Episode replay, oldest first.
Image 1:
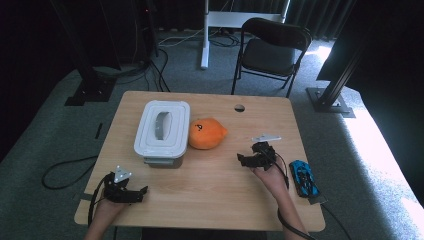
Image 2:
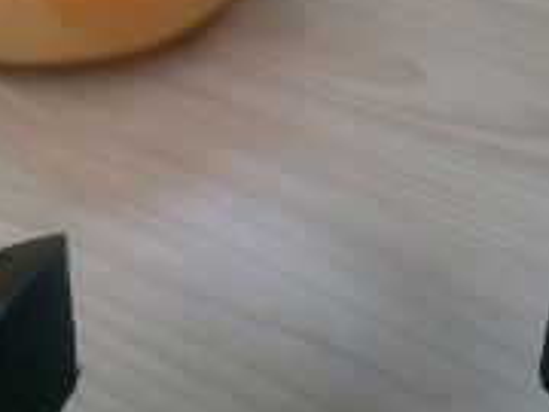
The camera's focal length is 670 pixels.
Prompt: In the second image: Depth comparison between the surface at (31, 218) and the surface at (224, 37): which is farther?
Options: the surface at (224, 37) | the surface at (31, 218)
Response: the surface at (224, 37)

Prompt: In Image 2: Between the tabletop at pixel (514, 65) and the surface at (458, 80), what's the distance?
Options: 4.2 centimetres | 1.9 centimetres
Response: 1.9 centimetres

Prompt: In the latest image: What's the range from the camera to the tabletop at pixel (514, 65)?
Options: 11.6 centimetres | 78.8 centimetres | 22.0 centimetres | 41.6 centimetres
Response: 22.0 centimetres

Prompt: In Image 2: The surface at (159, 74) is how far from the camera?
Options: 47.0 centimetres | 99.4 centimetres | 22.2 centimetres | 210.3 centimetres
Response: 22.2 centimetres

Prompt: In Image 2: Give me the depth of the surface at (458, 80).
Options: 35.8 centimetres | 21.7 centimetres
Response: 21.7 centimetres

